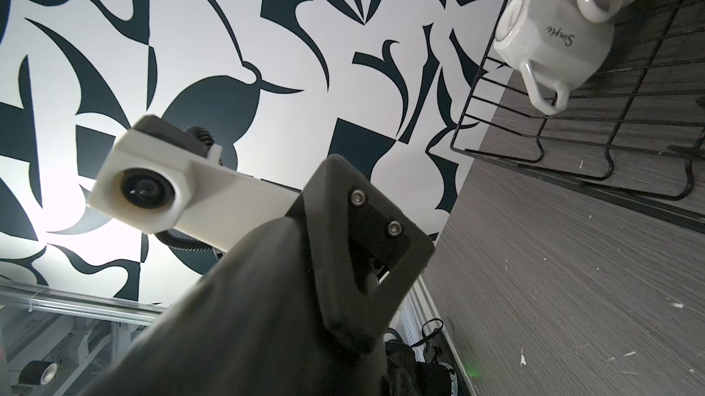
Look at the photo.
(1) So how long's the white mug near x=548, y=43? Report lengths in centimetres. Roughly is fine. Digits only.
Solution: 12
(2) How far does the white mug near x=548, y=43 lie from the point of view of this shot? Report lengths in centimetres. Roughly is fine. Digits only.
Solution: 31
